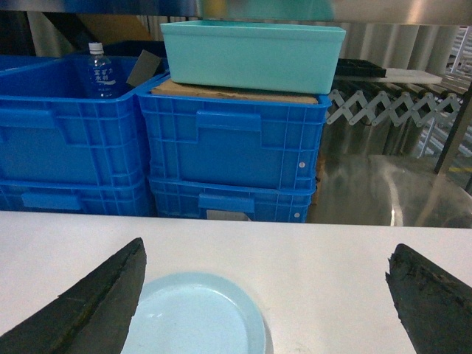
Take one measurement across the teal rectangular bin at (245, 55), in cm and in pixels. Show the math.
Physical size ≈ 29.5 cm
Edge pixels: (166, 50), (336, 61)
Apparent size = sqrt((336 - 166)^2 + (61 - 50)^2) = 170 px
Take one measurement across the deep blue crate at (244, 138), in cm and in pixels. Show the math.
Physical size ≈ 29.0 cm
Edge pixels: (148, 134), (319, 142)
Apparent size = sqrt((319 - 148)^2 + (142 - 134)^2) = 171 px
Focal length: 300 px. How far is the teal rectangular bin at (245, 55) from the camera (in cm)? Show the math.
Depth = focal length * physical size / apparent size = 300 * 29.5 / 170 = 52.1 cm
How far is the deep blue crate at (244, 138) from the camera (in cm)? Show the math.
Depth = focal length * physical size / apparent size = 300 * 29.0 / 171 = 50.9 cm
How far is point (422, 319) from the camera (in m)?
0.09
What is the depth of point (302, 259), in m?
0.45
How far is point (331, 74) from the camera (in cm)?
49.8
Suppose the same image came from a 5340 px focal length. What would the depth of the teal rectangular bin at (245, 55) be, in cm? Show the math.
Depth = focal length * physical size / apparent size = 5340 * 29.5 / 170 = 926.6 cm
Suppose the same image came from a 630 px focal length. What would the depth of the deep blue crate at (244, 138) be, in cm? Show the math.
Depth = focal length * physical size / apparent size = 630 * 29.0 / 171 = 106.8 cm
